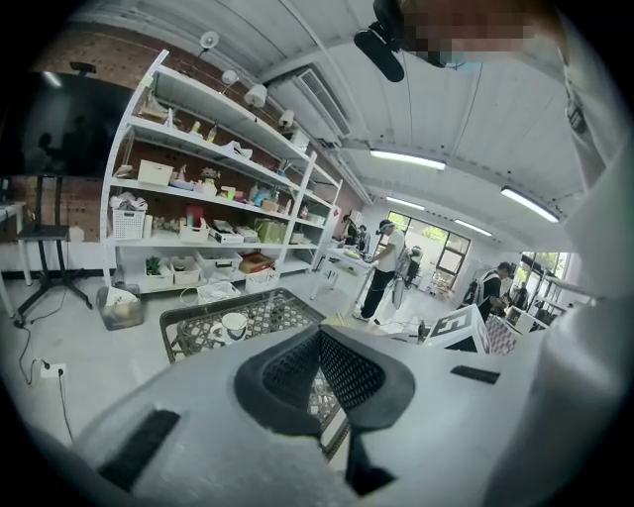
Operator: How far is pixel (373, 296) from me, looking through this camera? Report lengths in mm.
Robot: It's roughly 1949 millimeters from the lens.
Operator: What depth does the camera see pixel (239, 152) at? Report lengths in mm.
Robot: Around 1254 millimeters.
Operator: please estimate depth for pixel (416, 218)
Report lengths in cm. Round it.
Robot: Pixel (416, 218) sits about 514 centimeters away.
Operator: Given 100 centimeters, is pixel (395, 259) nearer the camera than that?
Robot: no
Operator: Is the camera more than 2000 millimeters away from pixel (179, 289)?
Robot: no
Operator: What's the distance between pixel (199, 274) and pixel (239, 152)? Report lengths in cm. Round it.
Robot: They're about 129 centimeters apart.
